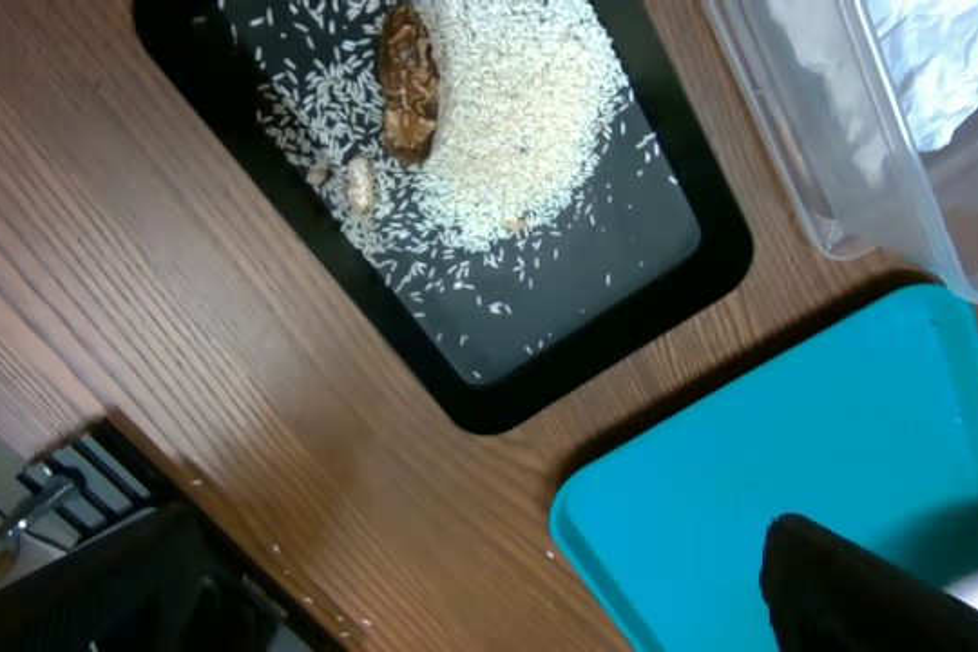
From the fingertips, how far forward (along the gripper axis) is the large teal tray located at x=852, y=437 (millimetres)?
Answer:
264 millimetres from the fingertips.
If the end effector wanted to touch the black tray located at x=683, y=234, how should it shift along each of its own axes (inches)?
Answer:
You'd move 4.4 inches right, 1.1 inches down and 10.0 inches forward.
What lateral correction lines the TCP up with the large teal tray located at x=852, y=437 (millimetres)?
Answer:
From here, 257 millimetres right.
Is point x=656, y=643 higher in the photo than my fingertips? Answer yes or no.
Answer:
No.
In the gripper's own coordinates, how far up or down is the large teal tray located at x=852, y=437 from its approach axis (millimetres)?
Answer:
Go 177 millimetres down.
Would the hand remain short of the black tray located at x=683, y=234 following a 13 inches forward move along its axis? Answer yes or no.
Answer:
no
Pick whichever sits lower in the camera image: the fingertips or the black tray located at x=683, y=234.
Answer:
The fingertips are lower in the camera image.
